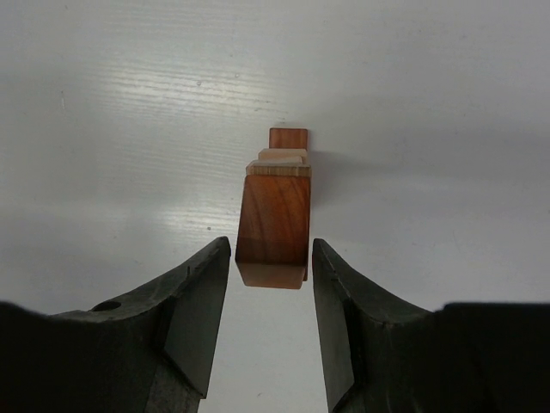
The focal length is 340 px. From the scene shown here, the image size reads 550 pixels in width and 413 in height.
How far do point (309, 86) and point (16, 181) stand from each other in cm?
27.0

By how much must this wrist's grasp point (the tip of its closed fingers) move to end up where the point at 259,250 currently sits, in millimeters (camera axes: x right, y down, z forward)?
(-6, 4, 15)

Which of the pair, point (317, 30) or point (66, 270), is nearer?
point (317, 30)

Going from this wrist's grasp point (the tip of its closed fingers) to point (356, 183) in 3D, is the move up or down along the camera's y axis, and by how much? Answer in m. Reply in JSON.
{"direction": "up", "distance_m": 0.036}

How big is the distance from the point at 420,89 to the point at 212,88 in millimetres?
164

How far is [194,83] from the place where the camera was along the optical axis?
27.0cm

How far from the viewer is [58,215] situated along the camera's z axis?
0.30 meters

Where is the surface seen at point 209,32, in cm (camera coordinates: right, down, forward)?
(-5.7, -13.4, 26.0)

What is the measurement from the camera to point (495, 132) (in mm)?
267

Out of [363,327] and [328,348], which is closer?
[363,327]

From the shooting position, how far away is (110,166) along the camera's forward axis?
11.40 inches

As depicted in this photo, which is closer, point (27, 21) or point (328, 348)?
point (328, 348)

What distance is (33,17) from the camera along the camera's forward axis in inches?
10.40

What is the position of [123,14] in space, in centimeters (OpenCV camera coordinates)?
(-12.4, -14.8, 26.0)

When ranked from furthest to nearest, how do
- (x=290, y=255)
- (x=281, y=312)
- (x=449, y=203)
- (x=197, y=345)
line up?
(x=281, y=312), (x=449, y=203), (x=290, y=255), (x=197, y=345)

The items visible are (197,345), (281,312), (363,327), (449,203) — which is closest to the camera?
(363,327)

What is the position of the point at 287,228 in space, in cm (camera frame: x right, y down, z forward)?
(0.3, 1.2, 16.6)

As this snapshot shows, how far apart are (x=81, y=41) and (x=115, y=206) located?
135 millimetres

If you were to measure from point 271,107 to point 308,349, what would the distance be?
0.23m

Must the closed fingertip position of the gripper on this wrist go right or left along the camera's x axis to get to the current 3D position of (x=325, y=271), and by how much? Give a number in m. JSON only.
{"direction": "right", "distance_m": 0.019}

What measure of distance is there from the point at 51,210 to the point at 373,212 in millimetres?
286

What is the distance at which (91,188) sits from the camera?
0.968ft

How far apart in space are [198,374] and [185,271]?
0.101ft

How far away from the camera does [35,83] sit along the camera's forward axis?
0.28m

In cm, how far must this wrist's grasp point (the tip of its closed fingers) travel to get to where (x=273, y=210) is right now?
2.3

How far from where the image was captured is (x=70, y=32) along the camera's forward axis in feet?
0.87

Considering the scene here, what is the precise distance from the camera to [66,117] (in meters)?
0.28
